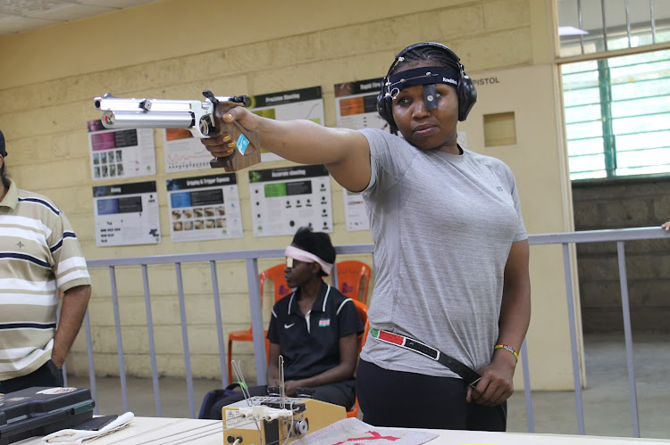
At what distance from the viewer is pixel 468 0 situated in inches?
183

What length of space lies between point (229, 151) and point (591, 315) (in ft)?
22.1

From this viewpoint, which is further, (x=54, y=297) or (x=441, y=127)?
(x=54, y=297)

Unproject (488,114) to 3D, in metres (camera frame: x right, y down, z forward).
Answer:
(1.05, -0.74, 4.69)

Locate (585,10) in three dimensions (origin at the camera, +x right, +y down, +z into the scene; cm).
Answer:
(177, -150, 482)

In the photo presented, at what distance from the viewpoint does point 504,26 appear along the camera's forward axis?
459 centimetres

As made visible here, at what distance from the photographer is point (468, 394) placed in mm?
1639

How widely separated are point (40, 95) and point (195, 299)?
7.89 ft

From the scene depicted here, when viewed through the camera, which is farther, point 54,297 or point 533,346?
point 533,346

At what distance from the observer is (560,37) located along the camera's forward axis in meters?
4.64

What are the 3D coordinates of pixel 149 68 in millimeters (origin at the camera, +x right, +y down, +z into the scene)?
(-1562, -1303, 5750)

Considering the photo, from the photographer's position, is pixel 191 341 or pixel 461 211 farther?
pixel 191 341

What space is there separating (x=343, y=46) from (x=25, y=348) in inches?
133

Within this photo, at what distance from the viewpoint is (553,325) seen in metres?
4.54

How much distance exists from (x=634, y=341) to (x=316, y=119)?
3.87m

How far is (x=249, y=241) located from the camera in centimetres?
544

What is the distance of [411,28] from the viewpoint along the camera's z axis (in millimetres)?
4836

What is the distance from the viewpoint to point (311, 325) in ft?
10.6

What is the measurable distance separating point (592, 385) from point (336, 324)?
2584 mm

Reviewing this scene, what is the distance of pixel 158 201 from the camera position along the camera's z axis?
5746 millimetres

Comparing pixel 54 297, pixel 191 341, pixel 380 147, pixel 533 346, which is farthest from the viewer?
pixel 191 341

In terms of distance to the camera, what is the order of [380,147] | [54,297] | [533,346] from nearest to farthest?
1. [380,147]
2. [54,297]
3. [533,346]

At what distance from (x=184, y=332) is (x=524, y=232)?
1.93m
